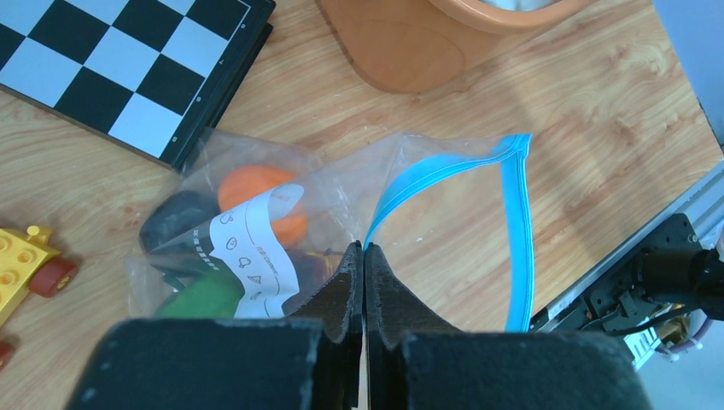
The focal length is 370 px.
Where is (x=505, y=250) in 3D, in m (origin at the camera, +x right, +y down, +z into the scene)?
(0.146, 0.045, 0.392)

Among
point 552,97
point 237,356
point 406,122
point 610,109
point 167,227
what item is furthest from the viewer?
point 610,109

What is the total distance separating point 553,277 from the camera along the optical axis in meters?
0.409

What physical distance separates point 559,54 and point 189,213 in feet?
1.470

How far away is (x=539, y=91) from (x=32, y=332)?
521 mm

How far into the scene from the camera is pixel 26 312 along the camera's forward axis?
10.25 inches

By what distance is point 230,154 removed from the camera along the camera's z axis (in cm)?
31.0

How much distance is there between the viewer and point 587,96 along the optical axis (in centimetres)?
45.3

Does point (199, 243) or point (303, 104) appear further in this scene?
point (303, 104)

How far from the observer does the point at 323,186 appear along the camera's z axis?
0.292m

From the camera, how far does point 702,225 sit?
19.55 inches

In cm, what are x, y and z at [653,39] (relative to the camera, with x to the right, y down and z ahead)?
(39.3, -23.3, 50.3)

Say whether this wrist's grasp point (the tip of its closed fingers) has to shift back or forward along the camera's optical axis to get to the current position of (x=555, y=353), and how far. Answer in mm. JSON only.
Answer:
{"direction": "back", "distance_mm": 116}

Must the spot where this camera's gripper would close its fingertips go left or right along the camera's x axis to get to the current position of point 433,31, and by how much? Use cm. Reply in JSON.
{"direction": "right", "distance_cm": 4.4}

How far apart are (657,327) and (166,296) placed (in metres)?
0.545

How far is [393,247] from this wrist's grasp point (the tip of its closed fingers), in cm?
20.6

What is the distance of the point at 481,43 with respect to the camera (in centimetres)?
23.9

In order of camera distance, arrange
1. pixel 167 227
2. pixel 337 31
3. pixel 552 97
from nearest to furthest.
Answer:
pixel 167 227 < pixel 337 31 < pixel 552 97

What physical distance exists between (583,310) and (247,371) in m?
0.473

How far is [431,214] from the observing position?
36.9 cm

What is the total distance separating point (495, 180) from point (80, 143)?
0.377 meters

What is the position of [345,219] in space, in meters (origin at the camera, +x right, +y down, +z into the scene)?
(-0.019, 0.009, 0.294)

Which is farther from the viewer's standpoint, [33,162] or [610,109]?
[610,109]

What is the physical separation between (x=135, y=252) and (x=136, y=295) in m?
0.033

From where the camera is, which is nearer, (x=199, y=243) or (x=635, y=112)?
(x=199, y=243)

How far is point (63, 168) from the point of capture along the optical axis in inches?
10.84

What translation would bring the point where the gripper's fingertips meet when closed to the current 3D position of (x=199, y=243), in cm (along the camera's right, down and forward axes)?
(-11.9, 0.7, 11.1)
